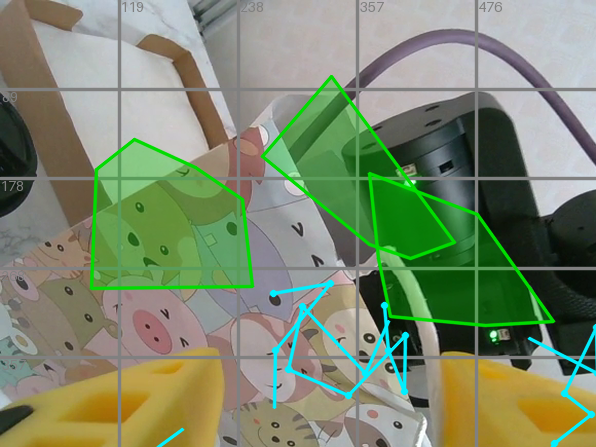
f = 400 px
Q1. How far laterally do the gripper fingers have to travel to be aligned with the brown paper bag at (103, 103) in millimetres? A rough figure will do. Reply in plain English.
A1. 223 mm left, more or less.

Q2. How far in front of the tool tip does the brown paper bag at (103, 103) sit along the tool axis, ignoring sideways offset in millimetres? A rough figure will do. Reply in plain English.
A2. Roughly 329 mm ahead of the tips.

